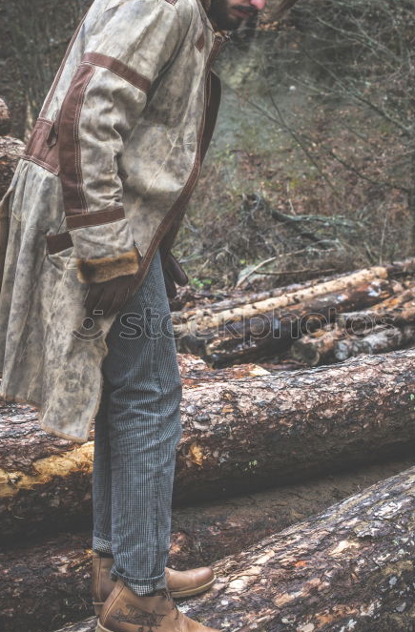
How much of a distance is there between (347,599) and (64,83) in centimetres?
194

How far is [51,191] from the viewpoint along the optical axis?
7.41ft

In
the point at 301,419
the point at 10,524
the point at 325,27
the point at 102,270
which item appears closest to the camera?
the point at 102,270

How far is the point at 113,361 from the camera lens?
2326 mm

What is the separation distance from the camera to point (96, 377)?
2.24 m

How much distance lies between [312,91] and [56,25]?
17.2 ft

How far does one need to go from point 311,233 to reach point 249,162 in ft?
14.4

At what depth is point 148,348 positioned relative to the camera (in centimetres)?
231

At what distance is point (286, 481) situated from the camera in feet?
13.5

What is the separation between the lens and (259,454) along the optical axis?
12.8 ft

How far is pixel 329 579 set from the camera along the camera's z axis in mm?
2682

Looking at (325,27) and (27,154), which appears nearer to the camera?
(27,154)

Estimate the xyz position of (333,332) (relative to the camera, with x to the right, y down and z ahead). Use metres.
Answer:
(0.95, 0.12, 5.77)

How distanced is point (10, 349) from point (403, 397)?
2.64m

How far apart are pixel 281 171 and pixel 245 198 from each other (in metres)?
3.26

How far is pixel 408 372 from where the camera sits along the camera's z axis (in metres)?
4.50

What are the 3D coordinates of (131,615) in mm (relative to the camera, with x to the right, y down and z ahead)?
(-232, 910, 2327)

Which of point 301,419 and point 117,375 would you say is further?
point 301,419

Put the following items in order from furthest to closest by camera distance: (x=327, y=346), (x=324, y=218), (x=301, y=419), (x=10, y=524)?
(x=324, y=218)
(x=327, y=346)
(x=301, y=419)
(x=10, y=524)

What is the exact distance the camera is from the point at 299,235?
9382mm

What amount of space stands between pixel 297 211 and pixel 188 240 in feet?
7.41

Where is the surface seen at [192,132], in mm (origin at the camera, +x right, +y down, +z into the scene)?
(-46, -565, 2368)

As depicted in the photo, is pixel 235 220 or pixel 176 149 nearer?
pixel 176 149
